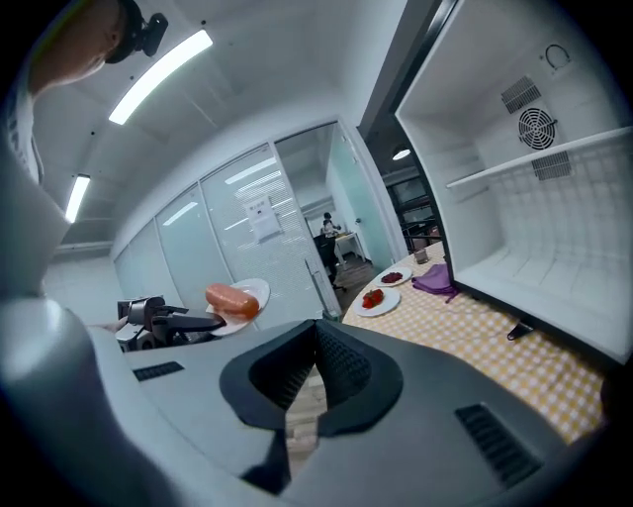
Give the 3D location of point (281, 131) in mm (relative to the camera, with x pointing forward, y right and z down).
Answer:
(1410, -403, -1343)

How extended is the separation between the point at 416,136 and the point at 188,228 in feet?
7.338

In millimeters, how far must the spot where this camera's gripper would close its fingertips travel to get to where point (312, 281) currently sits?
1502

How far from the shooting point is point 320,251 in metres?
1.796

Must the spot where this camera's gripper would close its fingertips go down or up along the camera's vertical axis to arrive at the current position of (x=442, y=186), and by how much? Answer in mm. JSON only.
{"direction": "up", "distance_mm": 178}

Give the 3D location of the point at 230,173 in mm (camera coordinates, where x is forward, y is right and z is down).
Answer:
(1478, -991, -877)

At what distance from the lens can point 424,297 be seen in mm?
327

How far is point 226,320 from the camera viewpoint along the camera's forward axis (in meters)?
0.196

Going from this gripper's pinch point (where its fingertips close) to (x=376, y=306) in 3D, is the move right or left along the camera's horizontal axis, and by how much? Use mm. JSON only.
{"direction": "right", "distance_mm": 172}

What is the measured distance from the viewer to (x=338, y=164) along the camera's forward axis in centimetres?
207.3

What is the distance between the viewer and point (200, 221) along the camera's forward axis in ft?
5.009

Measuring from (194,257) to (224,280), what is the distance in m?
0.506

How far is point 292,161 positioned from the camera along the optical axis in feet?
6.971

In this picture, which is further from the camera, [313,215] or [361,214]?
[313,215]

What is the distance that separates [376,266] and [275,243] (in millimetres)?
1608

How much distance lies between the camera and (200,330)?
0.529 ft

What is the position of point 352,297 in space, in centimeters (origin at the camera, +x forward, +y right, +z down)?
(192.1, 47.4, 63.5)

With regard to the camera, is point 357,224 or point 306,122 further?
point 357,224

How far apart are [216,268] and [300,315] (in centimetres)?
113.4

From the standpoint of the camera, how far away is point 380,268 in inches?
83.19

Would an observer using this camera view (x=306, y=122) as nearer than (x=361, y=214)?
Yes

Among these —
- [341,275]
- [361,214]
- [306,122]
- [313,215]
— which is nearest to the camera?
[306,122]

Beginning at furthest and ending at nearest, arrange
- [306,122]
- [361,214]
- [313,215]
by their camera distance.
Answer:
1. [313,215]
2. [361,214]
3. [306,122]

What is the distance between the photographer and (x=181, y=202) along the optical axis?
4.924ft

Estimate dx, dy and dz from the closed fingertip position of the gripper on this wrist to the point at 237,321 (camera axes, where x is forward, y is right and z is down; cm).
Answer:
(8.4, -10.8, 5.0)

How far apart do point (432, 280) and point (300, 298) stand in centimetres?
142.3

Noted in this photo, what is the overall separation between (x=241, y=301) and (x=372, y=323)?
0.302 metres
